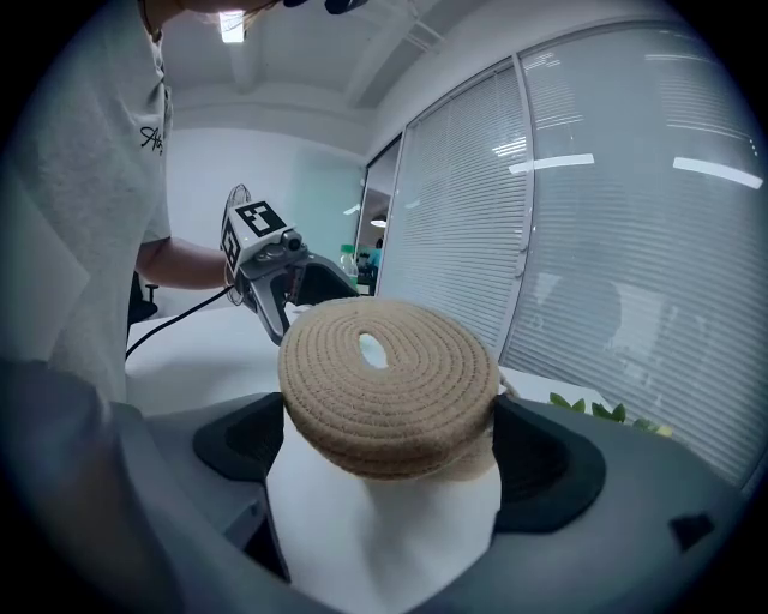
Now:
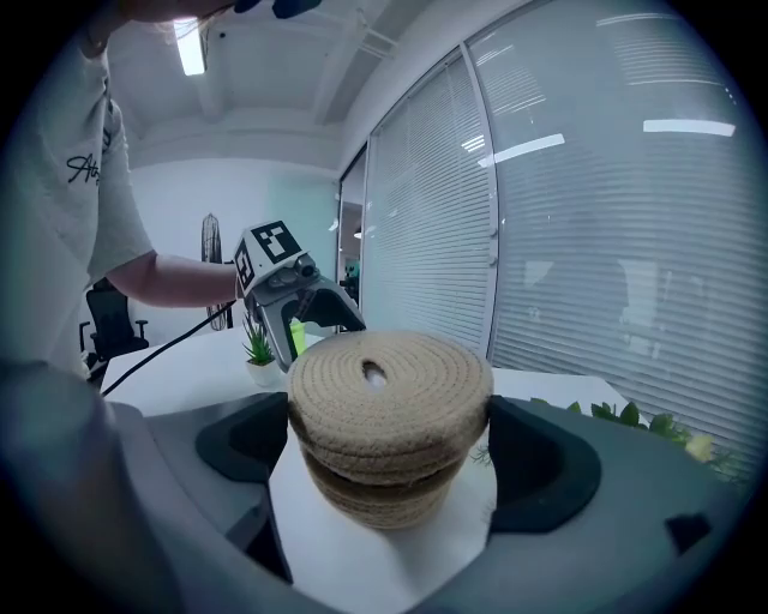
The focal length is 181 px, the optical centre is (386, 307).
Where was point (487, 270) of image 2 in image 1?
[510, 280]
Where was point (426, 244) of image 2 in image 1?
[453, 245]
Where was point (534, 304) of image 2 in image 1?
[548, 317]
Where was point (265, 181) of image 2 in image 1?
[291, 158]
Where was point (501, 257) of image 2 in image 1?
[526, 270]
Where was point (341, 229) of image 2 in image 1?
[362, 215]
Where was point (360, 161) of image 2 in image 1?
[391, 150]
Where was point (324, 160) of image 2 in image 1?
[352, 144]
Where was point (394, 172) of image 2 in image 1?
[427, 168]
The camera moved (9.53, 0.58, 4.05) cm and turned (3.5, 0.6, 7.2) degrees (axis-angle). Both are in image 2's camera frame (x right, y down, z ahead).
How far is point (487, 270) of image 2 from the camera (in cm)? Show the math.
Match in image 1: (510, 280)
Lens distortion: too large to triangulate
Depth ≈ 57.1 cm
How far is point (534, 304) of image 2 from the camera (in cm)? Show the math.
Match in image 1: (548, 317)
Lens distortion: too large to triangulate
Depth ≈ 44.4 cm
